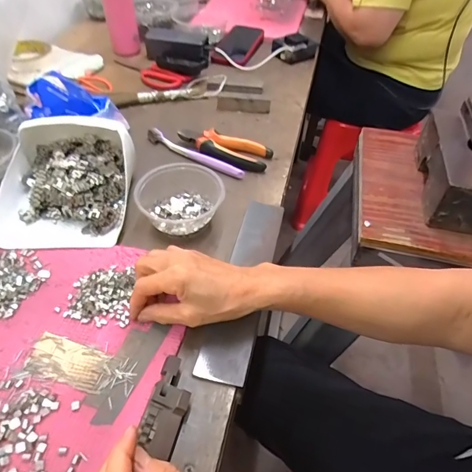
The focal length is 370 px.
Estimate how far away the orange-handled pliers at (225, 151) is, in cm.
57.8
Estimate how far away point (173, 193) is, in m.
0.449
